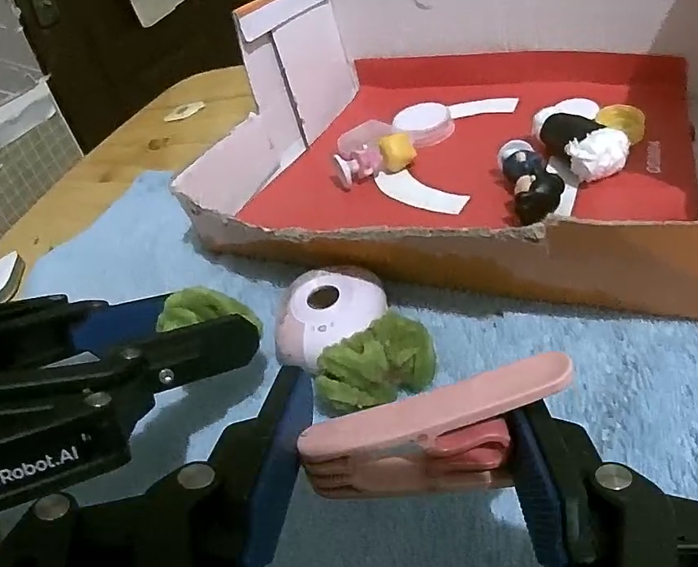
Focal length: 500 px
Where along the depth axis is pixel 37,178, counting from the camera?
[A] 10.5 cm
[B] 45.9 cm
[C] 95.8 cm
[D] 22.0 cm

C

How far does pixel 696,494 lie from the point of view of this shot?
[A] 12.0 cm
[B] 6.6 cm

A

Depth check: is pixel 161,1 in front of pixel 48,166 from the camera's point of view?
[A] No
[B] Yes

A

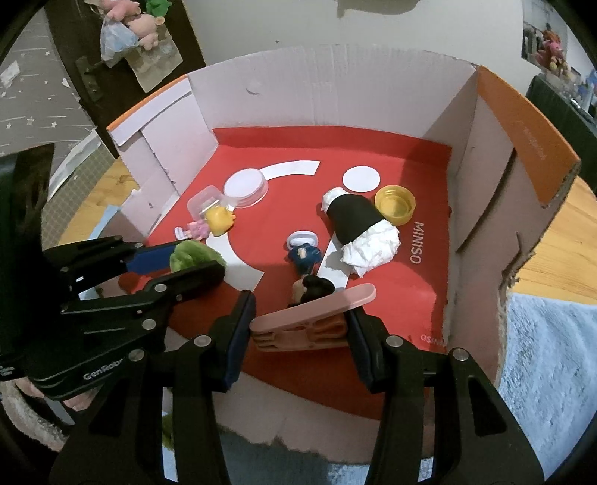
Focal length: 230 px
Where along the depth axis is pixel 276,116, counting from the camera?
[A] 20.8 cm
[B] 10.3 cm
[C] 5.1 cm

A

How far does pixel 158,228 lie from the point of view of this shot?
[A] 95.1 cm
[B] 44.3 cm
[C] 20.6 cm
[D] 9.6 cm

C

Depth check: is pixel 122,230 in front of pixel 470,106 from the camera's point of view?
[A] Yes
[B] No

B

